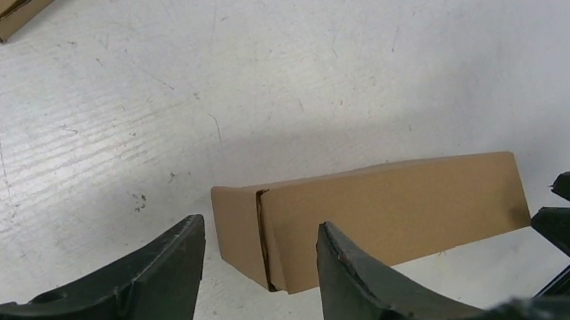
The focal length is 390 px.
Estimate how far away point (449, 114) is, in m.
0.36
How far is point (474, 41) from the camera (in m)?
0.37
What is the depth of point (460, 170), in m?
0.23
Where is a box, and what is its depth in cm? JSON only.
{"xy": [416, 208], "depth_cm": 21.9}
